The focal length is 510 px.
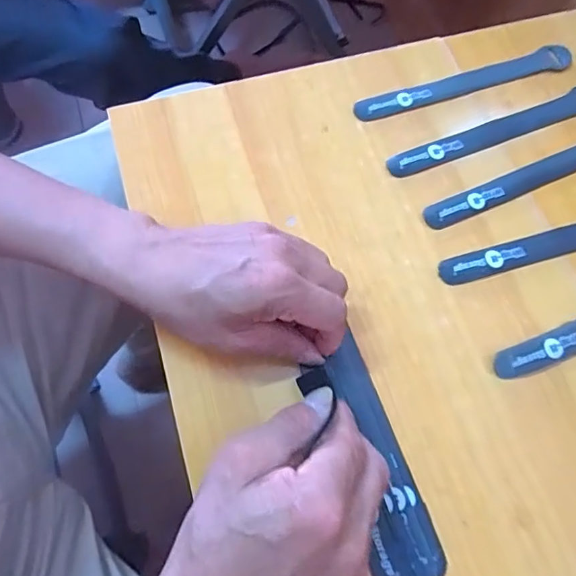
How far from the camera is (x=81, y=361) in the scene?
0.449m

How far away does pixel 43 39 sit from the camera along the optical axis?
0.569 m

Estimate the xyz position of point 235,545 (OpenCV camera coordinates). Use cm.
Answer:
(-2.6, 11.7, 25.8)

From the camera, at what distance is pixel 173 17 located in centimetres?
104.5

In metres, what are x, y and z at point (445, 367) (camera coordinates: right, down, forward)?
(0.102, 0.049, 0.366)

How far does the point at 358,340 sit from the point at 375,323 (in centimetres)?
1.8

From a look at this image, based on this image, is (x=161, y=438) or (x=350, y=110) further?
(x=161, y=438)

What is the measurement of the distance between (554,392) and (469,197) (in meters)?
0.143

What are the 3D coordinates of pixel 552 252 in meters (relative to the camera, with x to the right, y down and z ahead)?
(0.190, -0.031, 0.399)

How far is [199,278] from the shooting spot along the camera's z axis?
28.8 centimetres

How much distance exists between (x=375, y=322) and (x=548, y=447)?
12.9 centimetres

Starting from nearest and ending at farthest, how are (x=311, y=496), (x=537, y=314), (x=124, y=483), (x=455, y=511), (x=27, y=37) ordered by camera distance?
1. (x=311, y=496)
2. (x=455, y=511)
3. (x=537, y=314)
4. (x=27, y=37)
5. (x=124, y=483)

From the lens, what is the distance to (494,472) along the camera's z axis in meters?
0.352

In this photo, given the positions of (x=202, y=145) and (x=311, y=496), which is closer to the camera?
(x=311, y=496)

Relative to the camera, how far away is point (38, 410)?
42.8 centimetres

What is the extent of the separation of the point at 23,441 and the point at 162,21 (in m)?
0.969

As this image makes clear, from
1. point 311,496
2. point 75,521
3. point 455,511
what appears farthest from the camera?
point 75,521

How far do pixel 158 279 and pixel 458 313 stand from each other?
211 mm

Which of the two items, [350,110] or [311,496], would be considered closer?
[311,496]

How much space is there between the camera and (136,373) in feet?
2.531

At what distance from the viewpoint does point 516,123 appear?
0.429 metres

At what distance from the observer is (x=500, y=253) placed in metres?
0.391

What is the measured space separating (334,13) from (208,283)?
41.93 inches
